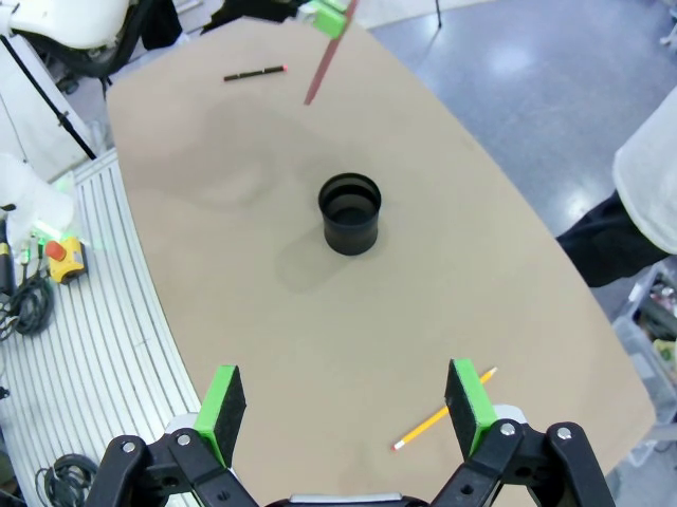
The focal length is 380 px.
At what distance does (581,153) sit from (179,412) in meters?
2.140

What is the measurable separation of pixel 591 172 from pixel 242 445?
6.714ft

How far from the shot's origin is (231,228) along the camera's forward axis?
0.598 m

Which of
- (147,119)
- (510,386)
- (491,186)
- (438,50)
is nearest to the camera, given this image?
(510,386)

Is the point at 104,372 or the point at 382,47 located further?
the point at 382,47

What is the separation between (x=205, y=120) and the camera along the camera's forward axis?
2.250 ft

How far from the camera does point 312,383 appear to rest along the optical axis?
50.8 centimetres

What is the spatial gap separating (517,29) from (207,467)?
9.658 feet

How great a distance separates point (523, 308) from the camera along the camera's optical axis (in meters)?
0.528

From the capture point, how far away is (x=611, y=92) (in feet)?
6.307

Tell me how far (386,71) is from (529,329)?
0.555 m

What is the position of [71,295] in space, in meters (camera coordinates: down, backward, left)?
(0.071, -0.712, 0.596)

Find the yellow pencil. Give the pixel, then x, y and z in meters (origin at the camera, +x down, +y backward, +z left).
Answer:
(418, 431), at (0.224, -0.472, -0.106)

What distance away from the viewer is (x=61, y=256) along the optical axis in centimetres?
67.0

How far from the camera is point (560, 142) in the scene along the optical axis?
177.1 cm

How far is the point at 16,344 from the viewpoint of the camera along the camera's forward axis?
0.668 m

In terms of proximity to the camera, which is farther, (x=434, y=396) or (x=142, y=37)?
(x=142, y=37)

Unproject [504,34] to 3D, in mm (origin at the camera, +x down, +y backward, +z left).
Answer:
(-1542, -2098, -1110)
